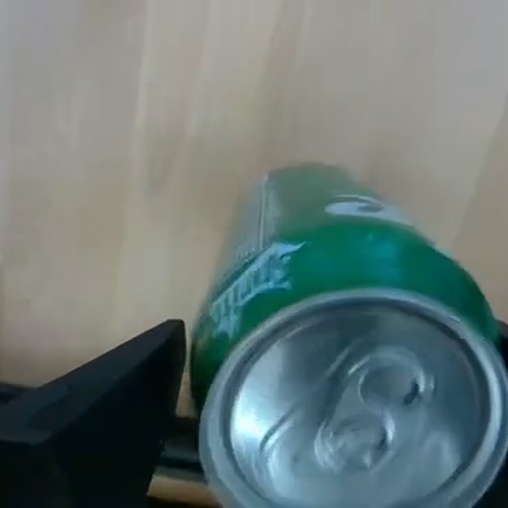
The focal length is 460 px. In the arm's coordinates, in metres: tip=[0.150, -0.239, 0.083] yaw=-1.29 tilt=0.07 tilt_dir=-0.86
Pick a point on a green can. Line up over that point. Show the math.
Green can: at (315, 288)
Going straight down, the gripper lands at: (325, 338)
Offset right in the picture ≈ -0.007 m
Offset up in the picture ≈ 0.026 m
Picture right, in the arm's axes = (cos(yaw), sin(yaw)) = (cos(-1.29), sin(-1.29)) = (0.277, -0.961)
Picture up, in the arm's axes = (-sin(yaw), cos(yaw)) = (0.961, 0.277)
Move = offset right · picture right + offset up · picture up = -0.007 · (0.277, -0.961) + 0.026 · (0.961, 0.277) = (0.023, 0.014) m
Goal = tip + move = (0.150, -0.239) + (0.023, 0.014) = (0.173, -0.225) m
Length of the move = √(0.023² + 0.014²) = 0.027 m
Lined up already (within 0.02 m)? 0.027 ≥ 0.02, so no
